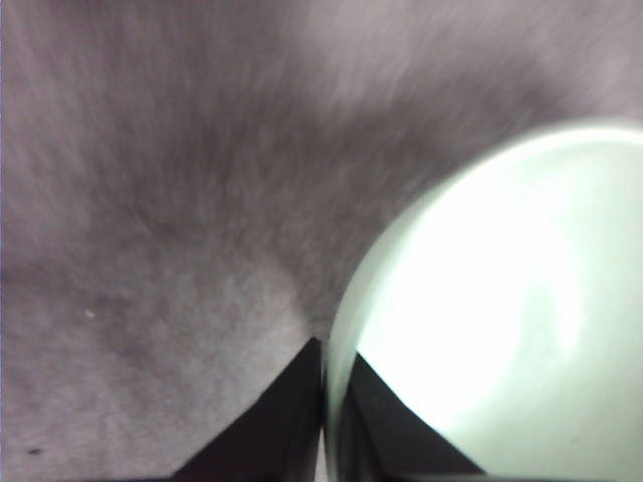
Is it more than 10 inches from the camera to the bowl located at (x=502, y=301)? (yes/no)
no
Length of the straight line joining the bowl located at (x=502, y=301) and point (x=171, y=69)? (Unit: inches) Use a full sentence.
From the bowl located at (x=502, y=301) to point (x=171, y=69) it is 5.3 inches.
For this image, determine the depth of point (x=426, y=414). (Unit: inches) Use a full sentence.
The distance from the camera to point (x=426, y=414) comes out to 5.9 inches.
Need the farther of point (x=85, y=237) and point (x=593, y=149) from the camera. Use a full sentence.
Out of point (x=85, y=237) and point (x=593, y=149), the one further from the camera is point (x=85, y=237).
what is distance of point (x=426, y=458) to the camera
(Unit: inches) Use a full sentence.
Point (x=426, y=458) appears at a camera distance of 2.8 inches.
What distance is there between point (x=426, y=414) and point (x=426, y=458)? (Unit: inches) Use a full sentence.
From point (x=426, y=414) to point (x=426, y=458) it is 3.3 inches.
